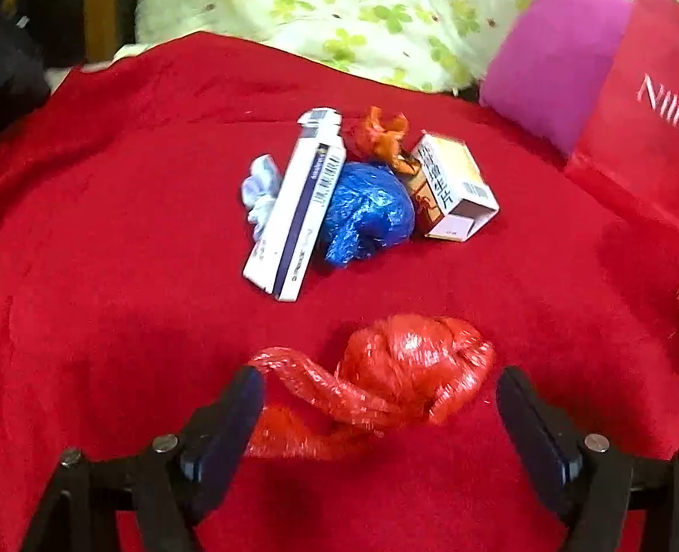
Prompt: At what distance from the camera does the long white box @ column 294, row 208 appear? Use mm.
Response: 216

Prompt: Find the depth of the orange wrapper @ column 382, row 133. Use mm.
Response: 267

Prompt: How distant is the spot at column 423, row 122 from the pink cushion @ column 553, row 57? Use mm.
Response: 280

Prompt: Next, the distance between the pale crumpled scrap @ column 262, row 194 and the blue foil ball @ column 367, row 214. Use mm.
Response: 97

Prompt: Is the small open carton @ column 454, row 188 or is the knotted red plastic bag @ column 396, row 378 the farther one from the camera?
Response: small open carton

